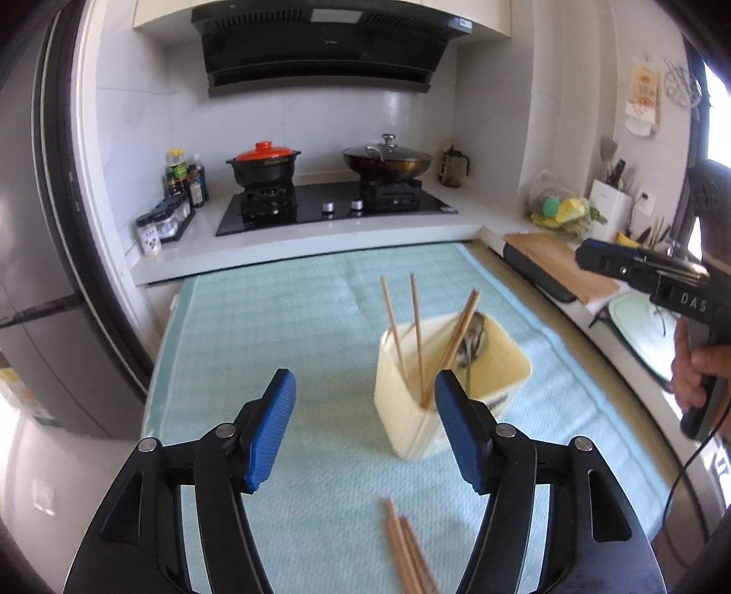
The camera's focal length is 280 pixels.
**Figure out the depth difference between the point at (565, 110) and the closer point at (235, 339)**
18.6 cm

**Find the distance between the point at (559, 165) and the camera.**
79.3 cm

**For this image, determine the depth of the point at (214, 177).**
97.7 cm

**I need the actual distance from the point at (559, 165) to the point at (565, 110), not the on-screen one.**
23.4 cm

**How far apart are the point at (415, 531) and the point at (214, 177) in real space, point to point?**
127.0 cm

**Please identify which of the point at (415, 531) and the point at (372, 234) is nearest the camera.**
the point at (415, 531)

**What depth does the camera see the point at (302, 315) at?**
53.5 cm

